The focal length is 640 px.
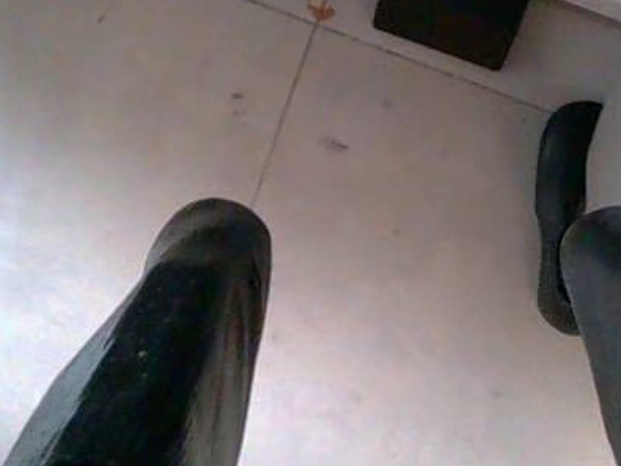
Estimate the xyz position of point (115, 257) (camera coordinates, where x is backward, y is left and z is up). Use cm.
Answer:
(-61.7, 17.9, -2.2)

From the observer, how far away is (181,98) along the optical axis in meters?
0.60

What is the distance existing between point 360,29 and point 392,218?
0.576 ft

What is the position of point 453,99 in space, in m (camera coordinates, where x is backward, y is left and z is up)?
(-0.561, -0.129, 0.120)

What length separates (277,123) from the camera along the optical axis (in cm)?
59.5

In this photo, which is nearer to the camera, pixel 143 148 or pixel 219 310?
pixel 219 310

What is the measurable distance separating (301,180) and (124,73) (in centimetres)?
19.4

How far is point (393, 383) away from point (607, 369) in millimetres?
513

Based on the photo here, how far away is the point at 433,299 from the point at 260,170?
0.20 metres

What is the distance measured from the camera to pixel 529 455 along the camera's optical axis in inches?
22.52

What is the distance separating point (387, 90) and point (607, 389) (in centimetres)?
50.6

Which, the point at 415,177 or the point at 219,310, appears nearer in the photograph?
the point at 219,310

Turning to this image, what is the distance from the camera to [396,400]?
1.928ft

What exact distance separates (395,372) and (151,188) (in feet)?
0.92

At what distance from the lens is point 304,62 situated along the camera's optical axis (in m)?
0.59

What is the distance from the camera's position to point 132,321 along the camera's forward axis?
0.07m

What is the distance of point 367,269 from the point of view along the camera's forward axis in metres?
0.59

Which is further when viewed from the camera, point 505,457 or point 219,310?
point 505,457

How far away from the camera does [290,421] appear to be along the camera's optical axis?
1.985 feet

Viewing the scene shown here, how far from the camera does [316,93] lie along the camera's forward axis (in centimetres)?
58.9

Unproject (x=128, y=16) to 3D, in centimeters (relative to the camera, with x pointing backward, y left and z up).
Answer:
(-61.1, 17.0, 20.4)
